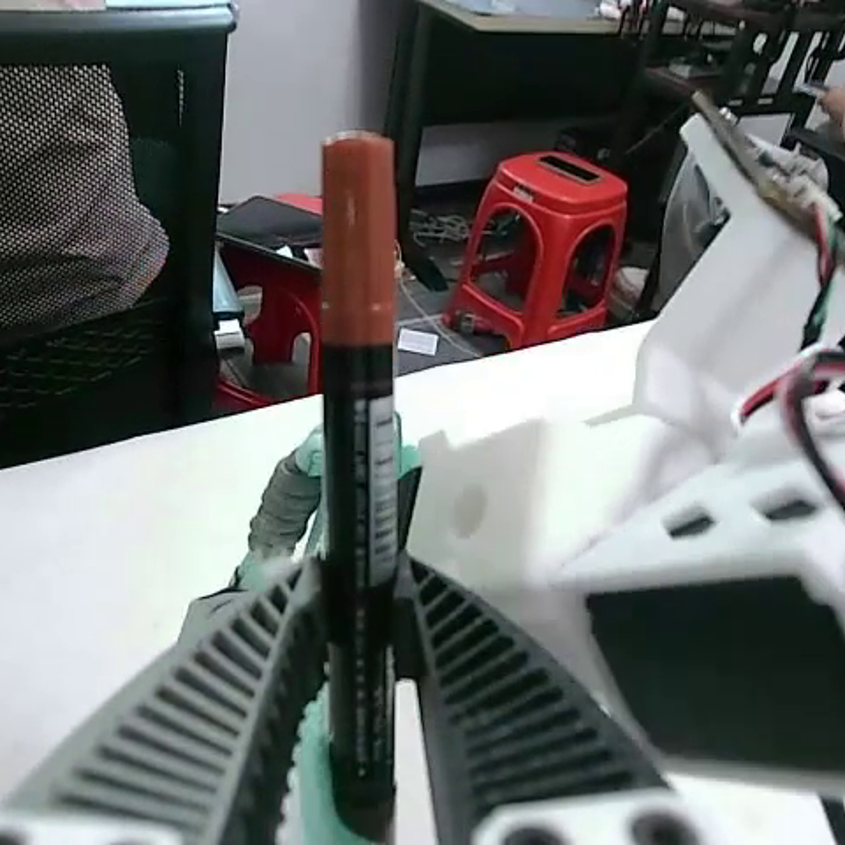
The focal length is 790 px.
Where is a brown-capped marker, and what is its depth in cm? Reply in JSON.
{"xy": [356, 352], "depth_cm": 11.5}
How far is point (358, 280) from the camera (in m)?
0.111
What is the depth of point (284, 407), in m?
0.544
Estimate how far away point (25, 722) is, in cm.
36.3
